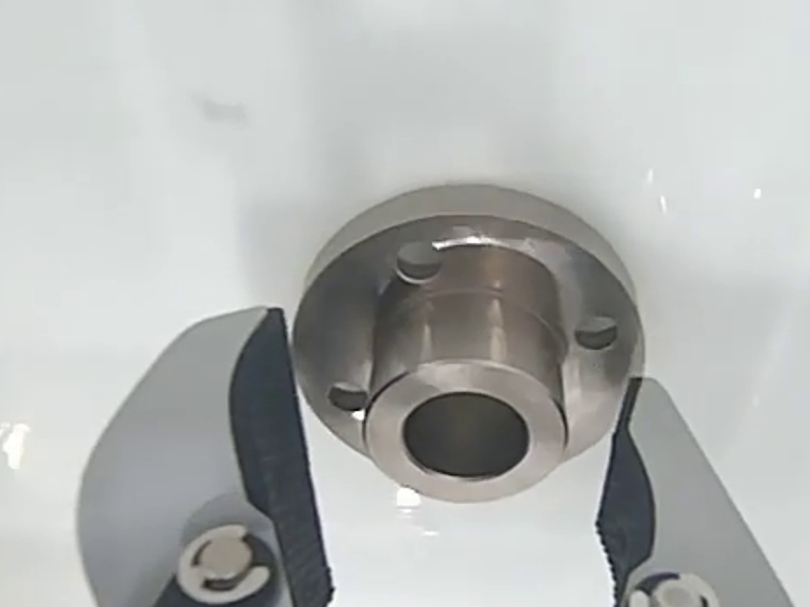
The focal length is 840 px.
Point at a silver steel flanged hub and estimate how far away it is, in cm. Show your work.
Location: (464, 263)
Opposite edges: (329, 427), (608, 245)
Size in pixels = √((608 − 329)² + (427 − 245)²) = 333 px
Physical size ≈ 5.2 cm
Distance from the camera = focal length × physical size ÷ size in pixels = 840 × 5.2 ÷ 333 = 13.1 cm
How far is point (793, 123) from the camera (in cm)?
11.5
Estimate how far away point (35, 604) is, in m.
0.195
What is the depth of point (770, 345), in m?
0.141
